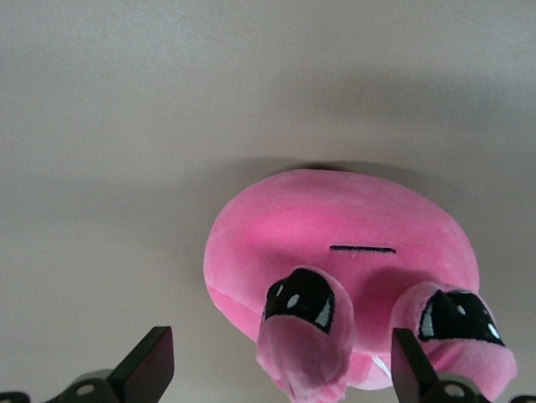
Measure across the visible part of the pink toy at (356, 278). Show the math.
True size ≈ 14.6 cm
Opposite edges: (348, 172), (365, 388)
Apparent size = √((365 − 348)² + (388 − 172)²) = 217 px
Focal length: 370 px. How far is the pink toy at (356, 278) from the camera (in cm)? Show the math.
Distance from the camera = focal length × true size / apparent size = 370 × 14.6 / 217 = 24.9 cm
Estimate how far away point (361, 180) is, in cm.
26.6
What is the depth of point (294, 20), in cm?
26.4
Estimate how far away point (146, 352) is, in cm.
12.8
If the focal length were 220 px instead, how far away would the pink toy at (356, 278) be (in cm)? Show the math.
Distance from the camera = focal length × true size / apparent size = 220 × 14.6 / 217 = 14.8 cm
